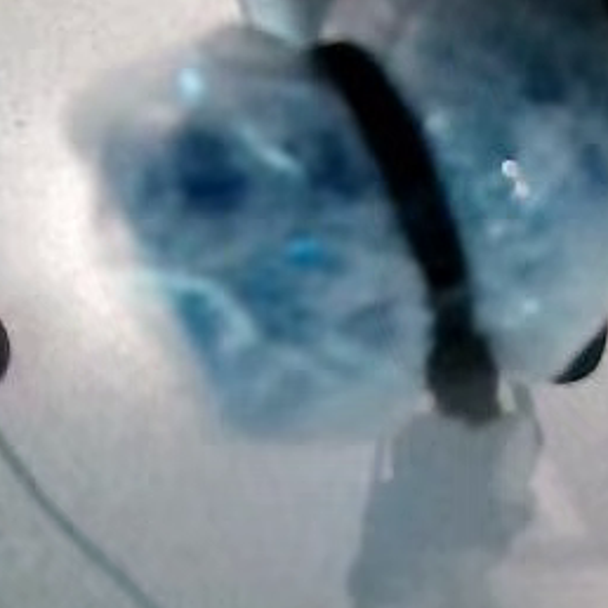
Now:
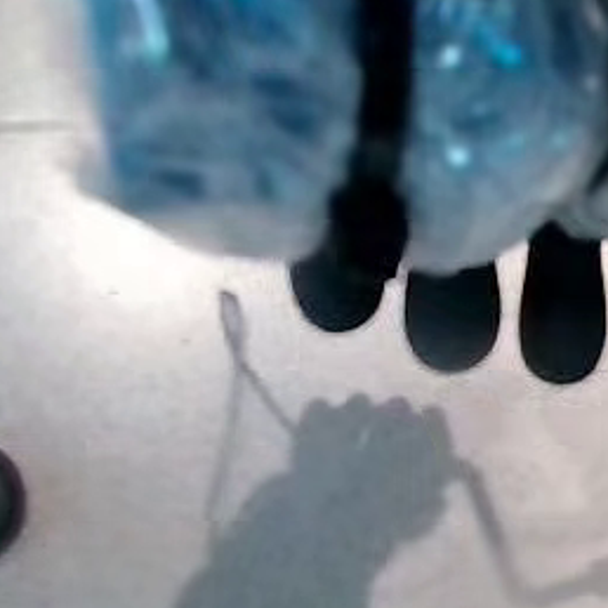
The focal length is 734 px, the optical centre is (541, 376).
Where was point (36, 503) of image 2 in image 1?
[15, 331]
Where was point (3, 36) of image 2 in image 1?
out of view
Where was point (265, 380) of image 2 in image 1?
hidden
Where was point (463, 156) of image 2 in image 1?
moved
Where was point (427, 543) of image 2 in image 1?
hidden
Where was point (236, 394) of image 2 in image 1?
hidden
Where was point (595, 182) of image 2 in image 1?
on the gripper
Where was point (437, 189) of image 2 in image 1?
moved
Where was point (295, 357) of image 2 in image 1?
hidden
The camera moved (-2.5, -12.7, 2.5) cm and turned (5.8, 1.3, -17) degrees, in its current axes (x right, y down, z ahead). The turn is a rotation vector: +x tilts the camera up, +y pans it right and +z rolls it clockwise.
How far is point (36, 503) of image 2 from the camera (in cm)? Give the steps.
Same point in image 1: (15, 331)
Lens distortion: small
With the camera's turn undone = (15, 331) rotated by (-5.8, -1.3, 17) degrees = (22, 249)
Shift in y = 249 − 503 = -254 px
Pixels from centre = 249 − 376 = -127 px
Depth = (focal length × move down − pixels from centre × move ahead) / shift = (734 × (-12.7) − (-127) × 2.5) / (-254) = (-9321.8 − (-317.5)) / (-254) = -9004.3 / (-254) = 35.4 cm
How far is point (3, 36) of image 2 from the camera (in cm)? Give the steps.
Same point in image 1: out of view, so can't triangulate
Estimated depth ≈ 36.1 cm
